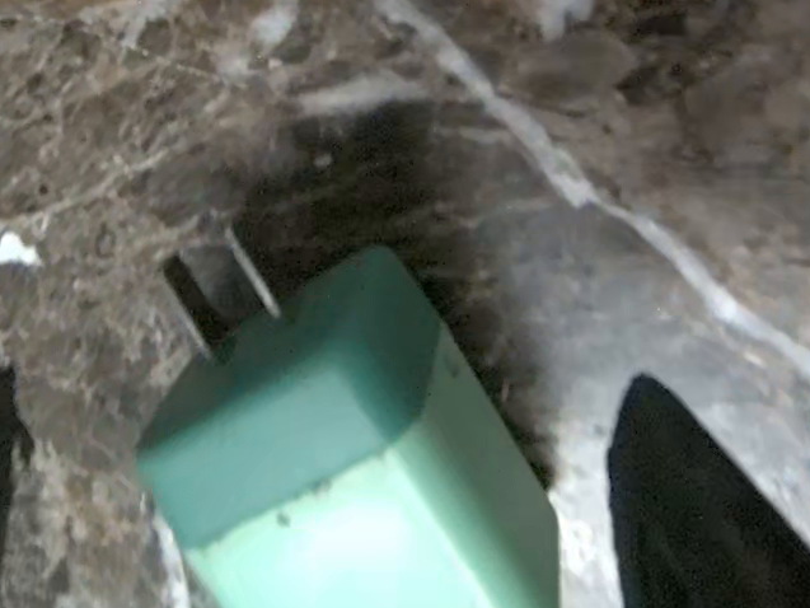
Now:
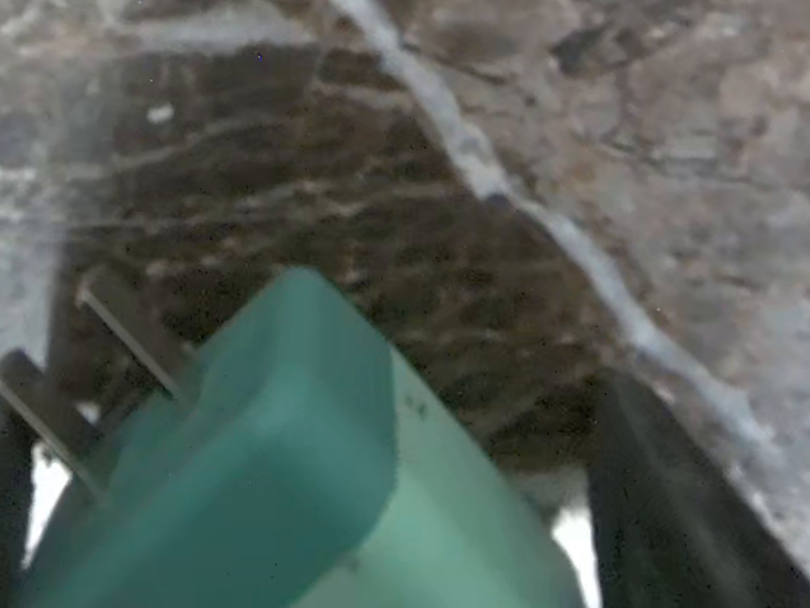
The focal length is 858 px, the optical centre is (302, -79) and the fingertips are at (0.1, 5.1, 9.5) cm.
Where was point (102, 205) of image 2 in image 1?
[289, 231]
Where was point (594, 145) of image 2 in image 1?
[664, 159]
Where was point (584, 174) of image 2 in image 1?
[659, 183]
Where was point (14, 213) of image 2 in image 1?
[229, 241]
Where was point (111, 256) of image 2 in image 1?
[301, 270]
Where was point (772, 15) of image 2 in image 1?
[801, 41]
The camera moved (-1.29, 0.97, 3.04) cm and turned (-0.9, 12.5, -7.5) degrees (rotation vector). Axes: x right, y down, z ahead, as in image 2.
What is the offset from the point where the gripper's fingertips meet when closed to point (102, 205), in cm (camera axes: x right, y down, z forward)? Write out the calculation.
Match in image 1: (289, 231)
Lens distortion: small, but non-square pixels can throw off triangulation
Depth by eye ≈ 9.8 cm
Right of the camera ≈ -2.3 cm
Down from the camera ≈ 3.0 cm
From the fingertips = (right, down, depth) - fingertips = (-2.3, 3.0, 9.8) - (0.1, 5.1, 9.5) = (-2.4, -2.1, 0.3) cm
If I closed now, would that point be between the fingertips? maybe
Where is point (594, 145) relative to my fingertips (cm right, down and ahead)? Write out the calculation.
Match in image 1: (664, 159)
Lens distortion: small
With the camera's turn undone = (664, 159) rotated by (0.9, -12.5, 7.5) degrees = (428, 161)
Disparity in x = 428 - 594 = -166 px
Pixels from centre = 428 - 302 = 126 px
Depth = (focal length · move right - pixels from centre · move ahead) / disparity = (858 · (-1.29) - 126 · 3.04) / (-166) = (-1106.82 - 383.04) / (-166) = -1489.86 / (-166) = 9.0 cm
Right of the camera ≈ 3.1 cm
Down from the camera ≈ 2.2 cm
From the fingertips = (right, down, depth) - fingertips = (3.1, 2.2, 9.0) - (0.1, 5.1, 9.5) = (3.0, -2.9, -0.5) cm
If I closed now, would that point be between the fingertips? no
